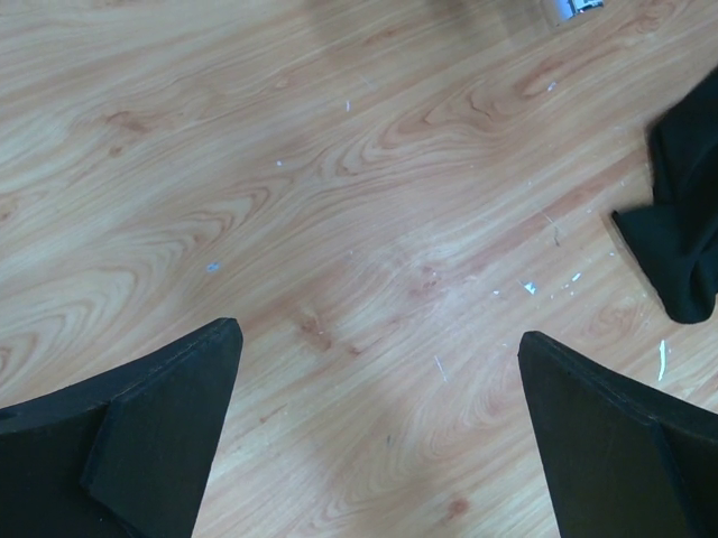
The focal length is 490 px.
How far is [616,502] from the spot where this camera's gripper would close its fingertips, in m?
0.080

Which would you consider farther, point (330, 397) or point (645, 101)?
point (645, 101)

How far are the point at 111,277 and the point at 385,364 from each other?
189mm

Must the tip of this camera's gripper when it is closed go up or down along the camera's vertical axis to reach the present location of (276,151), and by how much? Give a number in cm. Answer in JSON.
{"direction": "up", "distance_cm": 10.0}

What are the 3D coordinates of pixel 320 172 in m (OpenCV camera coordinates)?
(-0.027, -0.067, 0.339)

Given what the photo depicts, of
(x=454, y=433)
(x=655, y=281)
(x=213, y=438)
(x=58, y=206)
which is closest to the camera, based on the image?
(x=213, y=438)

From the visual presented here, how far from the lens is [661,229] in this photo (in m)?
0.362

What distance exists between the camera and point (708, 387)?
397mm

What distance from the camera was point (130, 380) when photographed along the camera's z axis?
0.313 feet

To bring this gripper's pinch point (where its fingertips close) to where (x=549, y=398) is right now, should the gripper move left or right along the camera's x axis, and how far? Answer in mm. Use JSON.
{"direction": "right", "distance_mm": 42}

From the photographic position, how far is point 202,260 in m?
0.323

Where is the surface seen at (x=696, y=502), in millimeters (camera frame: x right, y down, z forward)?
(46, 32, 63)

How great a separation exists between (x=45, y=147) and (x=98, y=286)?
3.61 inches

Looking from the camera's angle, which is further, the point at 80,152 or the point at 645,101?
the point at 645,101

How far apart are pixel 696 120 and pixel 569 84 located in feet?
0.338

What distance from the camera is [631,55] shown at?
391mm

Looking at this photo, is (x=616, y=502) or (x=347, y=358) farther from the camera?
(x=347, y=358)

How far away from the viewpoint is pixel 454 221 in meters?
0.357

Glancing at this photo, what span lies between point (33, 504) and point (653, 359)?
0.434m

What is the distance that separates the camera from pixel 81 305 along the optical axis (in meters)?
0.308

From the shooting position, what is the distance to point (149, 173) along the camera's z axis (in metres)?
0.318

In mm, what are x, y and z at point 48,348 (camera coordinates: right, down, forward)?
(-191, 49, 304)

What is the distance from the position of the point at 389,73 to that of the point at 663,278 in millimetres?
265

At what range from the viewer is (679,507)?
0.066 meters

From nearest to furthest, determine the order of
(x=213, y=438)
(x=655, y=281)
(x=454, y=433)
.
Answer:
(x=213, y=438) → (x=454, y=433) → (x=655, y=281)

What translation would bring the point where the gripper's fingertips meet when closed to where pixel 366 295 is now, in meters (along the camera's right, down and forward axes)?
(0.000, -0.001, 0.194)

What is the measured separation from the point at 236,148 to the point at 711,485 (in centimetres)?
31.7
